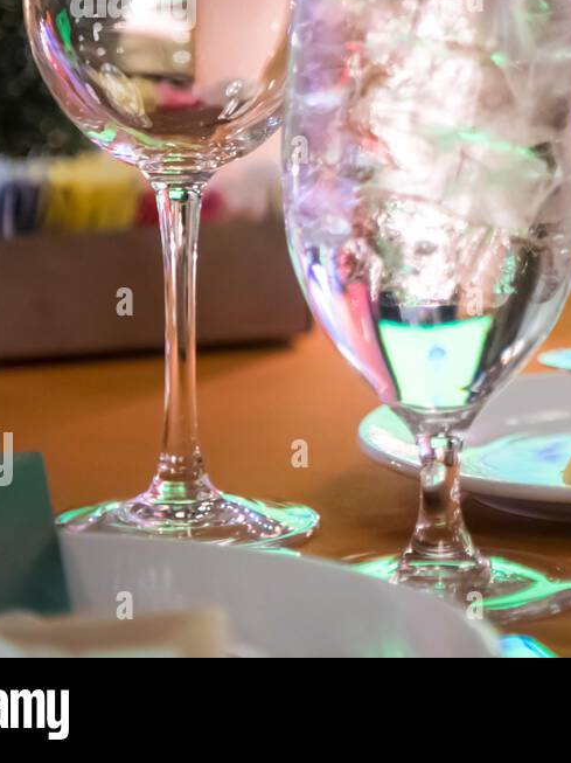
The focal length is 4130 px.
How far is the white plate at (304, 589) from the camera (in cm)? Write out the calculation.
Edges: (67, 581), (489, 628)
True size: about 10.5 cm
Apparent size = sqrt((489 - 67)^2 + (628 - 581)^2) = 425 px
Depth = focal length * true size / apparent size = 4130 * 10.5 / 425 = 102.0 cm
